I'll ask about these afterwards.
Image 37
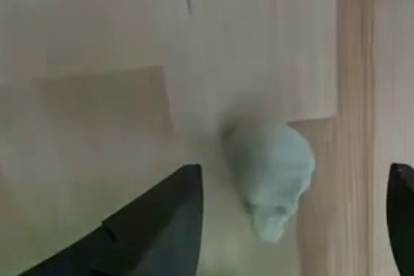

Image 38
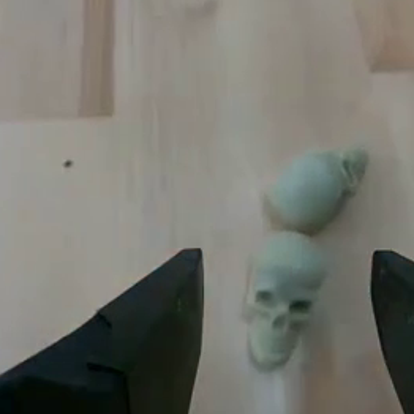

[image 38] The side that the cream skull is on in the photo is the right.
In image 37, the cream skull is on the right.
